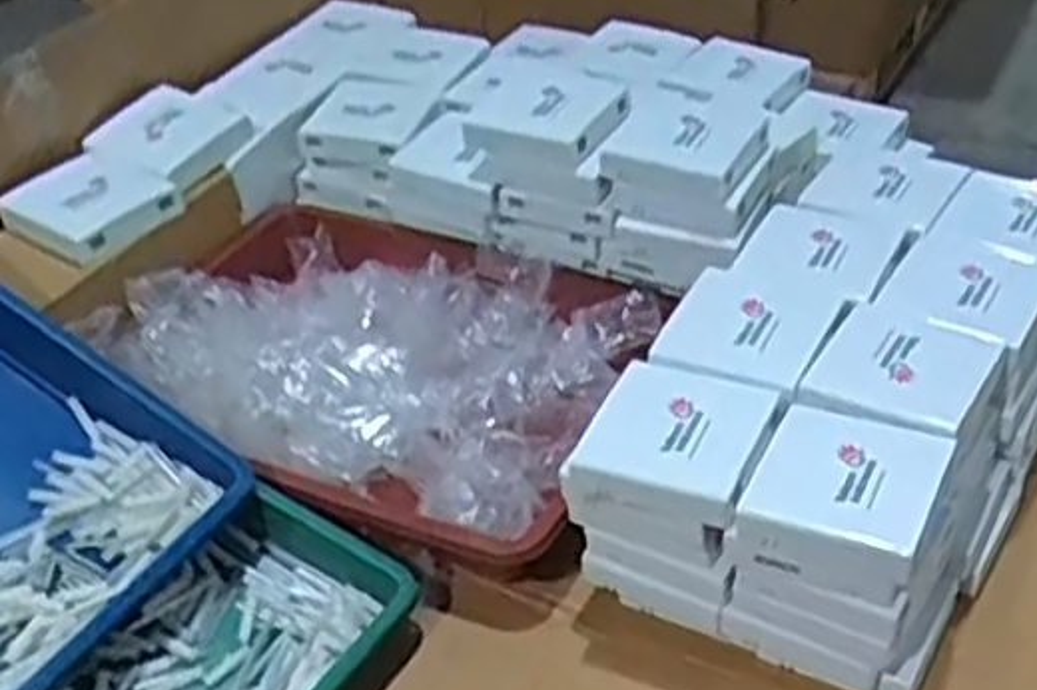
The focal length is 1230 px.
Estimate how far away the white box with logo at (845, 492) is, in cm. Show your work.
Edge pixels: (755, 469), (939, 524)
Actual span ≈ 9.5 cm
Span in the image = sqrt((939 - 755)^2 + (524 - 469)^2) = 192 px
Depth = focal length * actual span / span in the image = 1230 * 9.5 / 192 = 60.9 cm
